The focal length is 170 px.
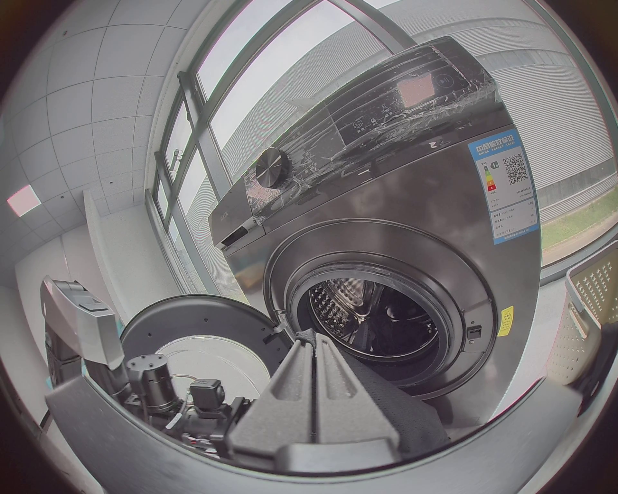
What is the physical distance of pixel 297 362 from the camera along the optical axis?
67 millimetres

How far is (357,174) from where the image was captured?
0.177 metres

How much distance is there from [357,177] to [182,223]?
2.804 metres

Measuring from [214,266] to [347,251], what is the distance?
2.232 m

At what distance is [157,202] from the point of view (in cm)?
270.9

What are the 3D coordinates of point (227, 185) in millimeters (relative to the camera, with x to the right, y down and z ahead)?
(-682, -509, 1265)

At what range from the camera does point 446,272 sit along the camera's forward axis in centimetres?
16.8

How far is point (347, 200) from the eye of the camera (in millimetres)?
198

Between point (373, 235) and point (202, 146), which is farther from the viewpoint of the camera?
point (202, 146)

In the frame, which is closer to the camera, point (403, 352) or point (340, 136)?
point (340, 136)

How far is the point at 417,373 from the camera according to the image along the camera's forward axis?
0.245 m

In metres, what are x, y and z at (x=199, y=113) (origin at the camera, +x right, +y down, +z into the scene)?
(-1.075, -1.299, 1.173)

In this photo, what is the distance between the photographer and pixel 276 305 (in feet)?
1.248

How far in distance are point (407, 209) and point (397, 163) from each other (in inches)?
1.98

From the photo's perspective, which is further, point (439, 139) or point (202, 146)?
point (202, 146)

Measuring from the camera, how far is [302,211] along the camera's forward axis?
0.237 metres

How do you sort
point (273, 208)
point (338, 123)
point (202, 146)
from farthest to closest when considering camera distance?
point (202, 146) > point (273, 208) > point (338, 123)

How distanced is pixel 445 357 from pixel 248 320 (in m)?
0.390

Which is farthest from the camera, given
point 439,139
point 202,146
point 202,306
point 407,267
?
point 202,146

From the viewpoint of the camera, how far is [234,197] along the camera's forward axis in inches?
12.36

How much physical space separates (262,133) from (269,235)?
3.432ft

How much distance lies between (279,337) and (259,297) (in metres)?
0.109

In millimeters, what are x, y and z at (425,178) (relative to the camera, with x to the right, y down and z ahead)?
(120, -71, 144)
